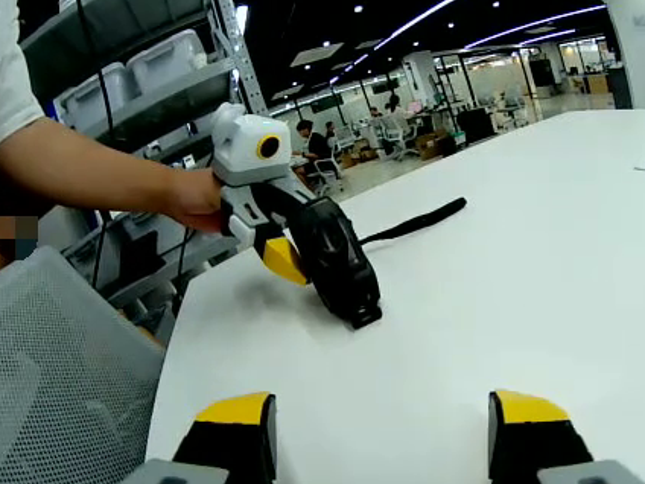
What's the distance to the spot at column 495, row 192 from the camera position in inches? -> The depth is 14.1 inches.
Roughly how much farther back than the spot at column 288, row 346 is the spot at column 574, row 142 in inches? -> Depth difference is 7.5 inches.
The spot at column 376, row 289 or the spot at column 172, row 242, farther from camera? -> The spot at column 172, row 242, by depth.
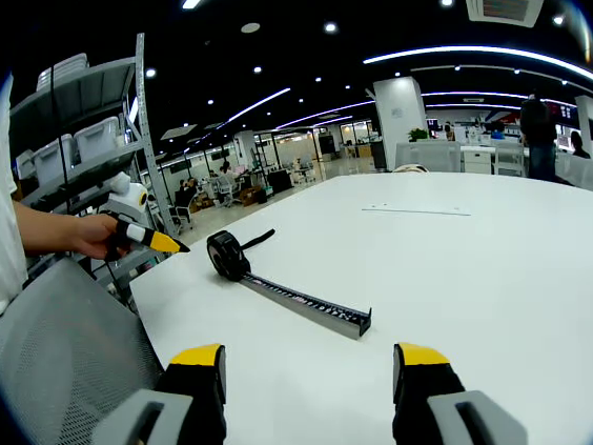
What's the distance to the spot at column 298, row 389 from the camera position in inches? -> The depth is 6.3 inches.
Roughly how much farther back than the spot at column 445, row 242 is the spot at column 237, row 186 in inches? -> Depth difference is 203.1 inches.
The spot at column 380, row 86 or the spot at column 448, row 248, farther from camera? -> The spot at column 380, row 86, by depth.
